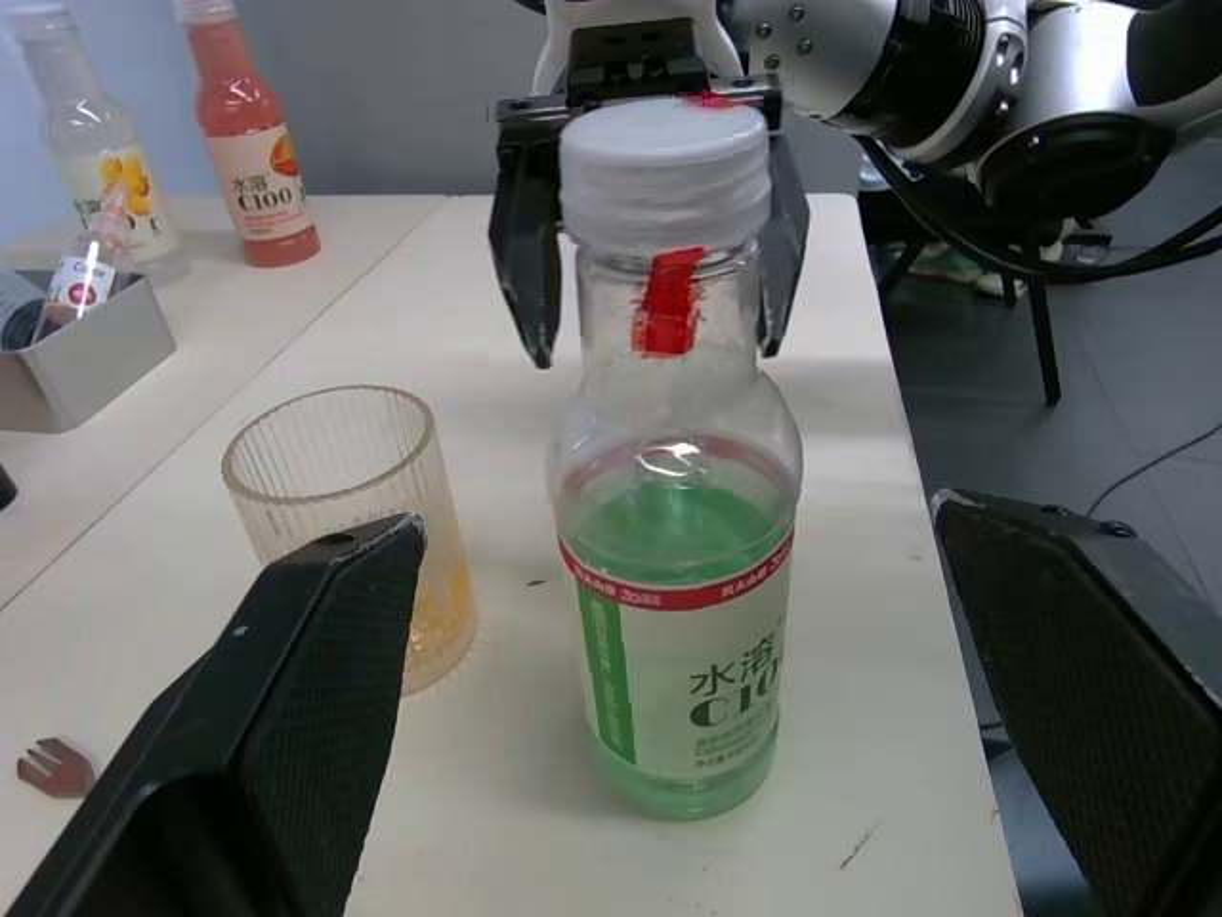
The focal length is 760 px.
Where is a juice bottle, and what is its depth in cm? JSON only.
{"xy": [239, 113], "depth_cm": 56.4}
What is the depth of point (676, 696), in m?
0.195
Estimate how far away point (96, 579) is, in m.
0.329
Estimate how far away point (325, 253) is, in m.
0.632
